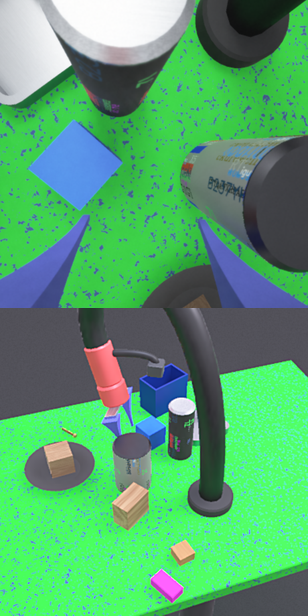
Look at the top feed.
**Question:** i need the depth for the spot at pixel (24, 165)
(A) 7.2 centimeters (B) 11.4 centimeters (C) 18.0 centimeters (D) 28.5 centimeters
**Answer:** C

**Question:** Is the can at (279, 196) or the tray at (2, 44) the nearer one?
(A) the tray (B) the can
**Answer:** B

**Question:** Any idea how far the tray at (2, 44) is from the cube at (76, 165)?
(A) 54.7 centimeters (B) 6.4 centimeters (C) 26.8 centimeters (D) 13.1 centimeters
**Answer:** D

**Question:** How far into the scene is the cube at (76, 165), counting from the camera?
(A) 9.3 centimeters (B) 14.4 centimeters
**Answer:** B

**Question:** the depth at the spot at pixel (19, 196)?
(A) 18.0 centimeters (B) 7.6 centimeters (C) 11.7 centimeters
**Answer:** A

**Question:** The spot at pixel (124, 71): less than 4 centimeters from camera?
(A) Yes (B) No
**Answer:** B

